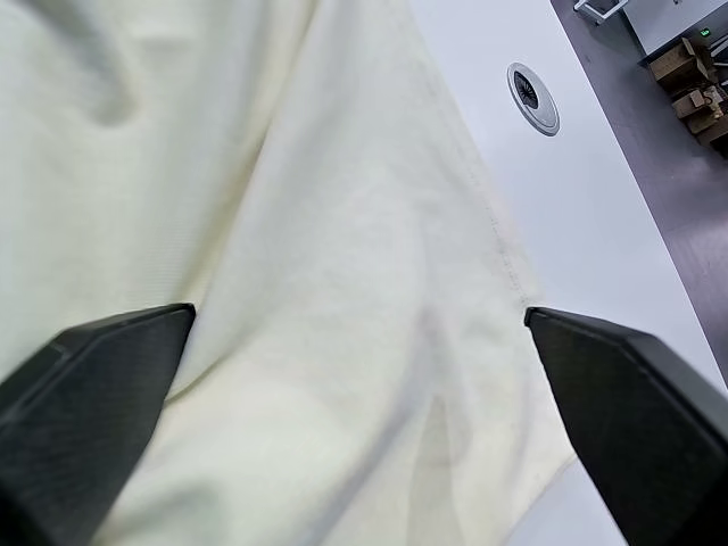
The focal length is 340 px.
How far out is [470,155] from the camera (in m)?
0.19

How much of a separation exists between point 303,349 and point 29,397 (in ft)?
0.22

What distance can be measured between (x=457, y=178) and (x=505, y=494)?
149 mm

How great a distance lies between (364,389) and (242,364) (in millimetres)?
39

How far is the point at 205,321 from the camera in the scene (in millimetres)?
96

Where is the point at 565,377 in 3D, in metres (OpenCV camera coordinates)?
(0.047, 0.020, 0.081)

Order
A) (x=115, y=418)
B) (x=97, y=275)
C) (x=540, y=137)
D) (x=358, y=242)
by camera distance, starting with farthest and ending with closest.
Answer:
(x=540, y=137), (x=358, y=242), (x=97, y=275), (x=115, y=418)

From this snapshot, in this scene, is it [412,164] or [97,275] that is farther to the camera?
[412,164]

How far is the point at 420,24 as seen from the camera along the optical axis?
21.6 cm

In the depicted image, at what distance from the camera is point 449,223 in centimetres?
16.9

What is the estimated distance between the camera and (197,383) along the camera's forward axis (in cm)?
9.3

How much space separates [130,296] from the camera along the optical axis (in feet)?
0.31

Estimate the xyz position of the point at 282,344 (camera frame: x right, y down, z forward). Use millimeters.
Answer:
(-25, 16, 106)

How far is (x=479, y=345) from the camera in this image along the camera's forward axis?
0.15m

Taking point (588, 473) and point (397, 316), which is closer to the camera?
point (588, 473)

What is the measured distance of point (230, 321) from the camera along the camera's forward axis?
0.10 m

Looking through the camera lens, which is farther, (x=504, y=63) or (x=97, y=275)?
(x=504, y=63)

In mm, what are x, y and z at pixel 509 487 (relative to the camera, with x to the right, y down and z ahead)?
(58, 79, 139)

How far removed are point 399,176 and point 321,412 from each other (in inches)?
4.31

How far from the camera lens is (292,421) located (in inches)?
3.87

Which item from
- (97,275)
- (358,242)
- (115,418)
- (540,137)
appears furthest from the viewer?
(540,137)

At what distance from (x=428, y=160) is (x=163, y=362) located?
0.15m

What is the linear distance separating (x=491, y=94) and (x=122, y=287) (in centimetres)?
25.8
